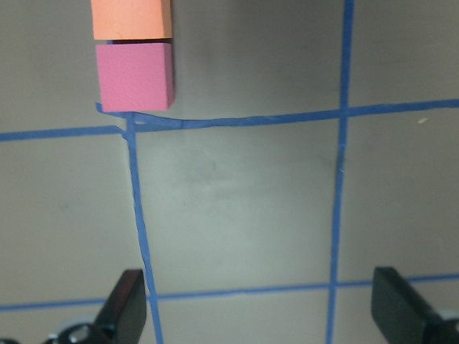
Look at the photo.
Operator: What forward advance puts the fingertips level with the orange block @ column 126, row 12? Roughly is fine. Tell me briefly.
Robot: Estimated 0.18 m.
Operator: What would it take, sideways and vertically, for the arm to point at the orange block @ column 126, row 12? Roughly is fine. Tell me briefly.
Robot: The offset is 0.10 m left and 0.14 m up.
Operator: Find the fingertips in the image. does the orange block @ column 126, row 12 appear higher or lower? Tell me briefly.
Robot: In the image, the orange block @ column 126, row 12 appears higher than the fingertips.
